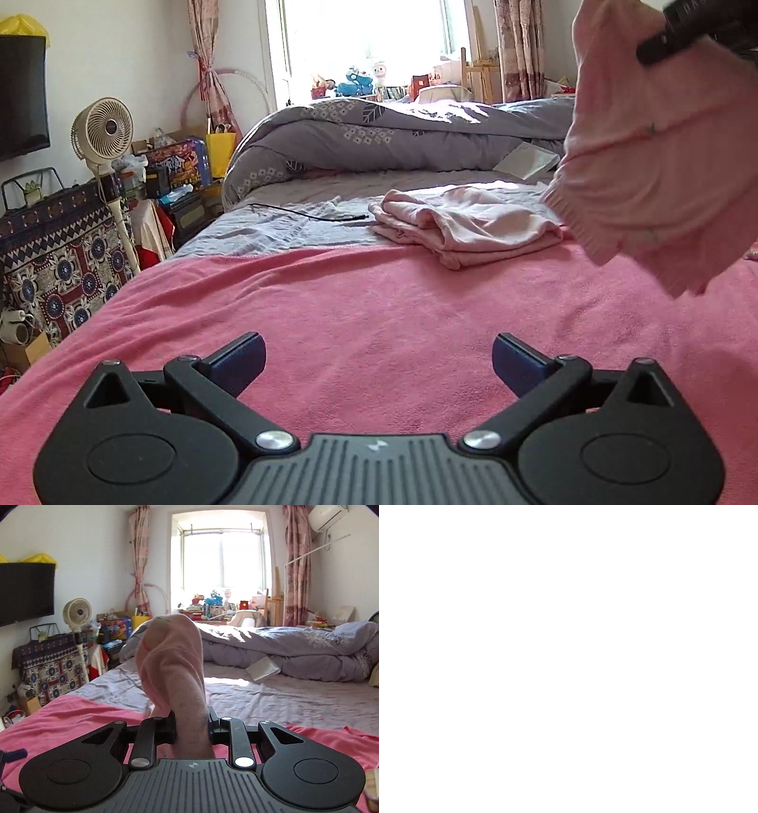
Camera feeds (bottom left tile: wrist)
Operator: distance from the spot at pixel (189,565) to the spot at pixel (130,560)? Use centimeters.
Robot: 111 cm.
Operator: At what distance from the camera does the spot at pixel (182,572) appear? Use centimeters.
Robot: 293 cm.
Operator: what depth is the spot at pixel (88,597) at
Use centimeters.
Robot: 178 cm.
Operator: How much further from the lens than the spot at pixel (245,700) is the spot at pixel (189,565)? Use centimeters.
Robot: 225 cm.
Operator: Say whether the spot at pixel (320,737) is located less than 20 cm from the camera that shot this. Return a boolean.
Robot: False
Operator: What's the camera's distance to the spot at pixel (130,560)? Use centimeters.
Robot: 225 cm.
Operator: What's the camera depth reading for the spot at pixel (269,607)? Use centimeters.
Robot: 218 cm.
